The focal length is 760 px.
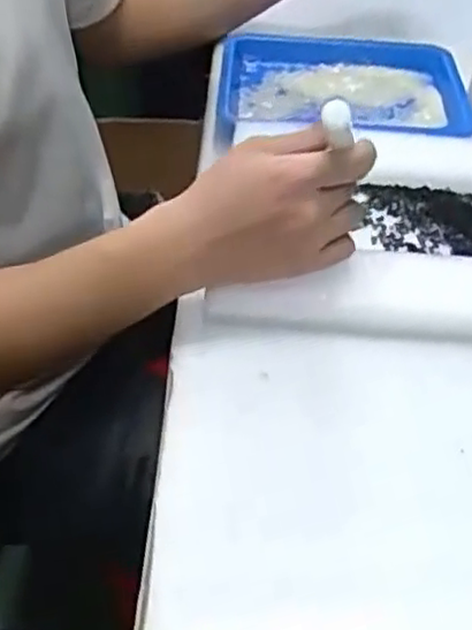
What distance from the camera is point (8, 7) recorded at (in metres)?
0.607

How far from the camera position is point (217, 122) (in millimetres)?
631

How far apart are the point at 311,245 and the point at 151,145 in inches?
39.88

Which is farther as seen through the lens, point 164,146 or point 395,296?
point 164,146

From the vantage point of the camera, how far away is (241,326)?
0.469 meters

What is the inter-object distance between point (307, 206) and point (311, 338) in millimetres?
89

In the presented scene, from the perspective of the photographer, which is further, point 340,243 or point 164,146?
point 164,146

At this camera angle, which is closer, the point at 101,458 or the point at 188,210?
the point at 188,210

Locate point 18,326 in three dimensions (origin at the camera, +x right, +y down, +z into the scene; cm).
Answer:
(-12.5, 0.6, 45.8)

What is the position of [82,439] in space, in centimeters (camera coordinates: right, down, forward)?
(-12.5, 10.2, 64.3)

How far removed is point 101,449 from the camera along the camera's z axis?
2.101 feet

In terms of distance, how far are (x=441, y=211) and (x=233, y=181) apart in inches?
7.99

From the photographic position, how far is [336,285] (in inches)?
17.94

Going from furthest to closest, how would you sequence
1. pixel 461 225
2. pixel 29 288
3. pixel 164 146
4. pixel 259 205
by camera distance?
pixel 164 146
pixel 461 225
pixel 29 288
pixel 259 205

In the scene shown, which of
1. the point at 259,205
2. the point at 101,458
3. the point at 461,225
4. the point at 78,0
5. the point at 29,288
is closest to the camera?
the point at 259,205

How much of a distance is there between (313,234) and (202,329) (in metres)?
0.094

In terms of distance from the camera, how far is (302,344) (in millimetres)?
466

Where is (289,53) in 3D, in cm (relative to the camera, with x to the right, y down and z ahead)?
(5.2, -25.0, 72.0)

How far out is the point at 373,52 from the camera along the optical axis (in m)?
0.722

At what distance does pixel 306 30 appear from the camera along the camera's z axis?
780 millimetres

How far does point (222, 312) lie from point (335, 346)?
0.072m

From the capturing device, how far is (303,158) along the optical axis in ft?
1.359

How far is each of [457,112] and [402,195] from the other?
0.515 ft
